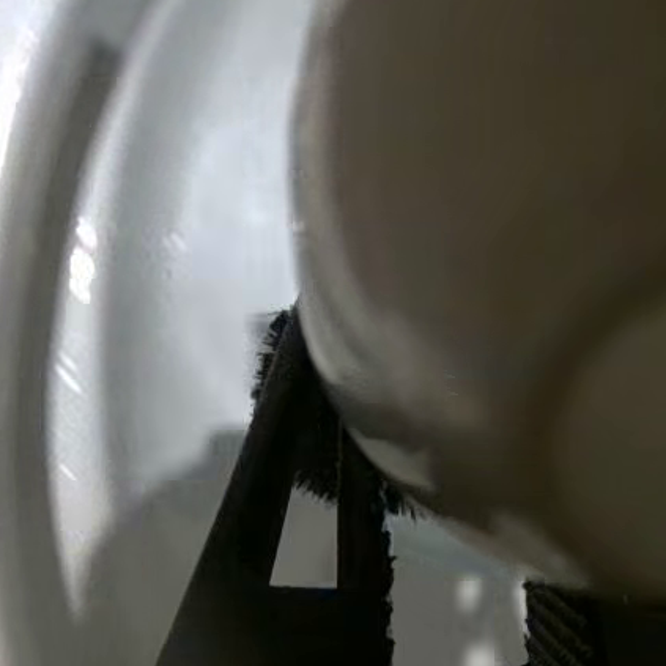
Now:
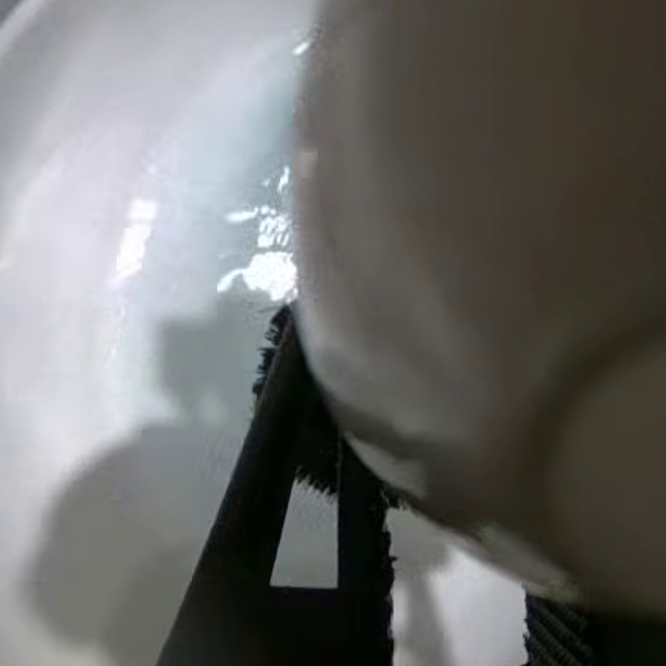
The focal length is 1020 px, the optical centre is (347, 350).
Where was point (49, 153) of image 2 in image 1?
[227, 109]
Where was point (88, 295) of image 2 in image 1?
[270, 260]
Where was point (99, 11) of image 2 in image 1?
out of view
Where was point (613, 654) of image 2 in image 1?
on the gripper
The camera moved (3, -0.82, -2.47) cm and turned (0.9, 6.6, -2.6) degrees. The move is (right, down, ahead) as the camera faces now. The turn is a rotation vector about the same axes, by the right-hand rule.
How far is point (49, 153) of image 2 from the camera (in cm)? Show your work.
In image 1: (227, 109)
Lens distortion: small
Corrected for the turn = (227, 109) rotated by (-0.9, -6.6, 2.6) degrees = (117, 113)
Disparity in x = 117 - 49 = 68 px
Pixels from centre = 117 - 347 = -230 px
Depth = (focal length * move right - pixels from centre * move ahead) / disparity = (1020 * 3 - (-230) * (-2.47)) / 68 = (3060 - 568.1) / 68 = 2491.9 / 68 = 36.6 cm
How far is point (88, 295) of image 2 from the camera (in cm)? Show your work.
In image 1: (270, 260)
Lens distortion: small
Corrected for the turn = (270, 260) rotated by (-0.9, -6.6, 2.6) degrees = (154, 269)
Disparity in x = 154 - 88 = 66 px
Pixels from centre = 154 - 347 = -193 px
Depth = (focal length * move right - pixels from centre * move ahead) / disparity = (1020 * 3 - (-193) * (-2.47)) / 66 = (3060 - 476.71) / 66 = 2583.29 / 66 = 39.1 cm
